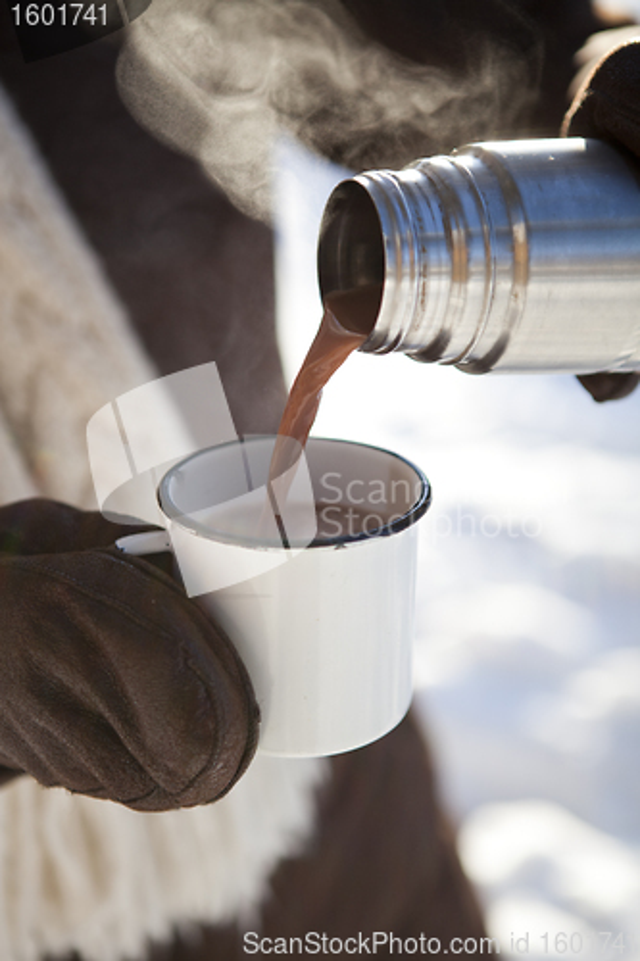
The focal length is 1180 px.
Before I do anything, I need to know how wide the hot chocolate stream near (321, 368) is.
0.4 inches.

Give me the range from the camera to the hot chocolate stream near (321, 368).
15.1 inches.

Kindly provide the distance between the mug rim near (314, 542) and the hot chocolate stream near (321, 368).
3.0 inches.

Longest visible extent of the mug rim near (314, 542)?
3.2 inches.

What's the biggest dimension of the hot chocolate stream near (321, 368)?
2.8 inches.

